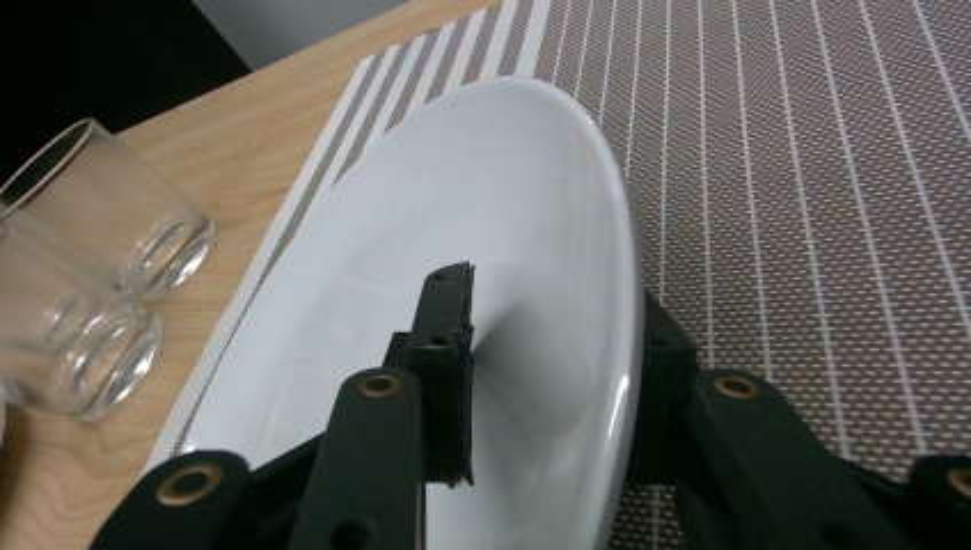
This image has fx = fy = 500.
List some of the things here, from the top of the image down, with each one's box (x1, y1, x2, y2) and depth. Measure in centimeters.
1. striped woven placemat: [151, 0, 971, 479], 14.6 cm
2. clear drinking glass: [0, 119, 215, 300], 24.6 cm
3. clear drinking glass: [0, 215, 160, 419], 22.9 cm

